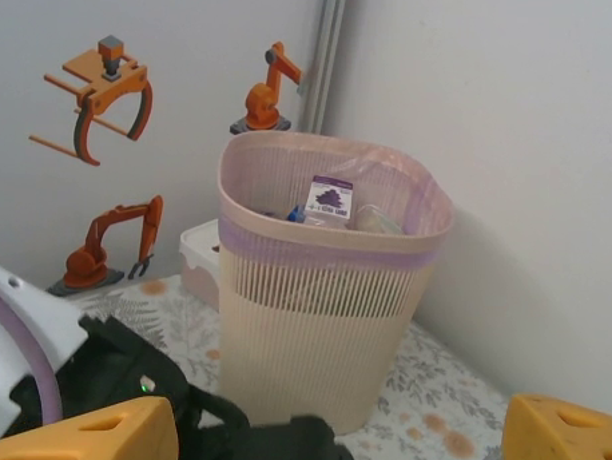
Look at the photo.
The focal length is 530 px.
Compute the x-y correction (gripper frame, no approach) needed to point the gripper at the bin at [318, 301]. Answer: Left 1.9 cm and down 22.0 cm.
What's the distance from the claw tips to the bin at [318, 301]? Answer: 42.7 cm.
